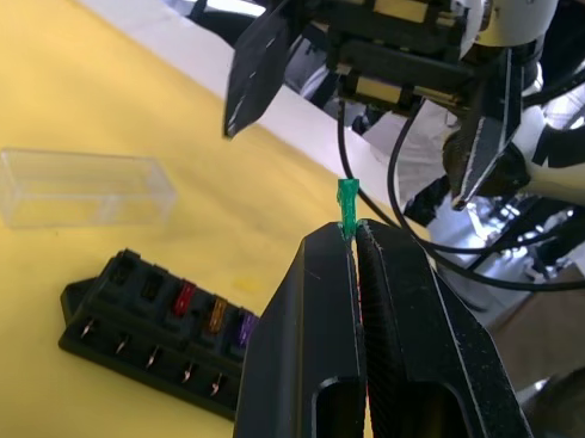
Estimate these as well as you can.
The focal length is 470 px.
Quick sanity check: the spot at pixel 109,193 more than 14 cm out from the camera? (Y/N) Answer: Y
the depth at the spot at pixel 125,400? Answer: 21 cm
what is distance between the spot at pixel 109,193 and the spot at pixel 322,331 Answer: 25 cm
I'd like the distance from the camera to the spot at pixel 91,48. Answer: 42 cm
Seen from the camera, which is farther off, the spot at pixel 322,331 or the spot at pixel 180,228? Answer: The spot at pixel 180,228
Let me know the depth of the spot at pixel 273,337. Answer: 7 cm
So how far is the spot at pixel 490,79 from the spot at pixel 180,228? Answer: 20 cm
